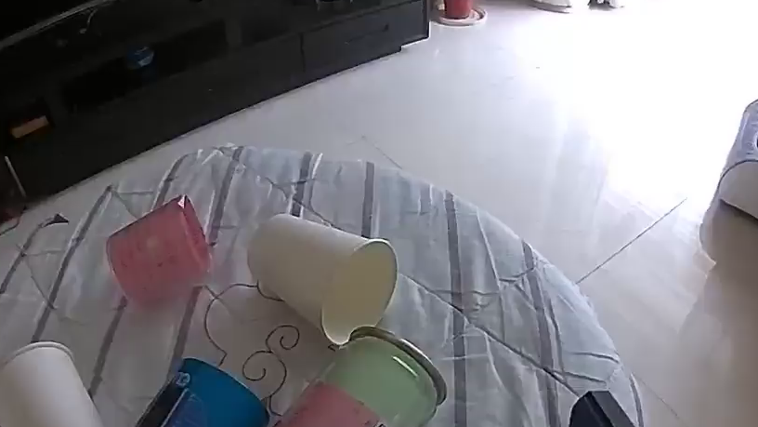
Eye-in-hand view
If the gripper were lined up over the pink cup located at (160,257) but meant to reach the white paper cup located at (330,273), which way should it shift in the image, left or right? -> Right
Which side of the pink cup located at (160,257), left or right in the camera view, faces away from the white paper cup located at (330,273)? -> Left
Because of the TV stand located at (108,85), which side of the frame is the risky lane, left or right? -> Left
